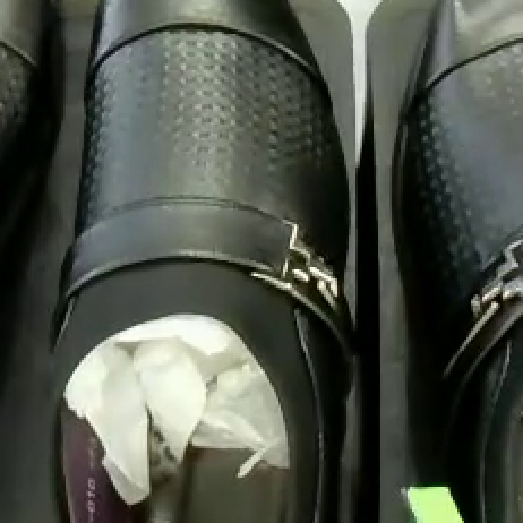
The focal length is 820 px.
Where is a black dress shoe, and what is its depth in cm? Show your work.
Pixel: (213, 170)
Opposite edges: (62, 305), (343, 305)
Apparent span = 343 − 62 = 281 px
Actual span ≈ 7.6 cm
Distance from the camera = focal length × actual span / apparent span = 820 × 7.6 / 281 = 22.2 cm
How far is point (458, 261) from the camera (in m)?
0.235
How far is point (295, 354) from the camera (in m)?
0.204
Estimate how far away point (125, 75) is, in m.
0.254
